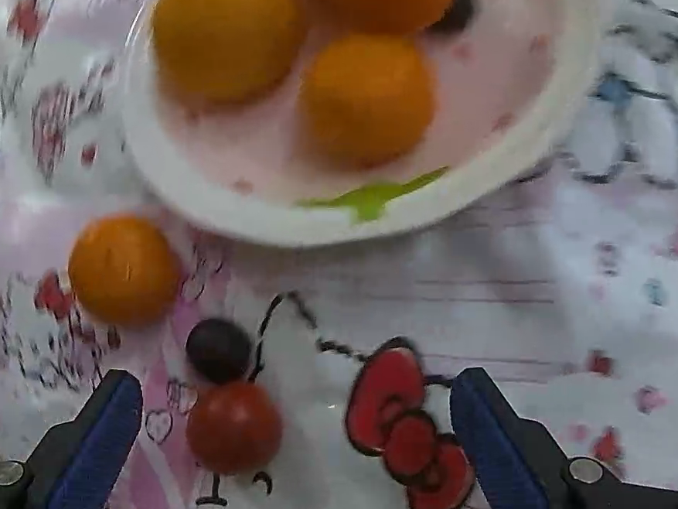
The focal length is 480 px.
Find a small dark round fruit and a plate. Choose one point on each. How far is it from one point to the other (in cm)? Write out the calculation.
Small dark round fruit: at (219, 345), depth: about 16.2 cm
Plate: at (515, 80), depth: about 14.3 cm
Offset in the image plane: about 13.6 cm
Depth offset = 16.2 - 14.3 = 1.9 cm
Total distance = sqrt(offset in the image plane^2 + depth offset^2) = sqrt(13.6^2 + 1.9^2) = 13.7 cm
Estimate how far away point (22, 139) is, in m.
0.23
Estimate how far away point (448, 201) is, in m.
0.12
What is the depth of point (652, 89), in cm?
12.1
